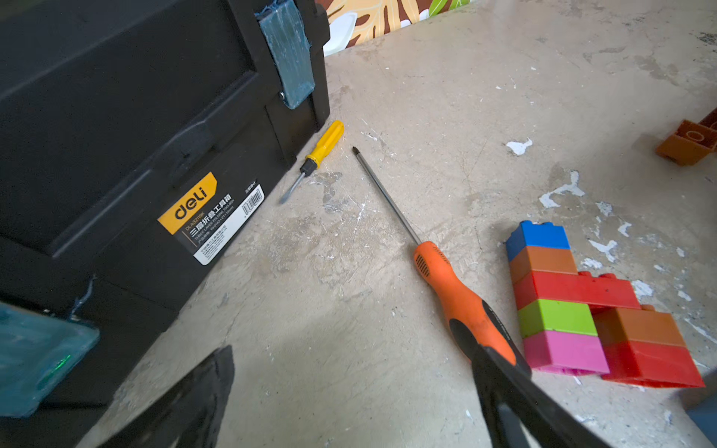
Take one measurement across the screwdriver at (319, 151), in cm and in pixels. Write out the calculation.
Actual size ~ 12.2 cm
Endpoints: (280, 203), (342, 122)
Size in pixels = sqrt((342 - 280)**2 + (203 - 122)**2) = 102 px
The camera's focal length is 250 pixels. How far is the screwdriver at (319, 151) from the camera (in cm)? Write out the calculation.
Depth = focal length * actual size / size in pixels = 250 * 12.2 / 102 = 29.9 cm
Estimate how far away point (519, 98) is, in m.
0.333
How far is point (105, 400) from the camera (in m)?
0.183
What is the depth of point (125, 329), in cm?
17.5
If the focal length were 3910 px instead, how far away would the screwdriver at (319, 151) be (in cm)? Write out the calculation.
Depth = focal length * actual size / size in pixels = 3910 * 12.2 / 102 = 467.7 cm
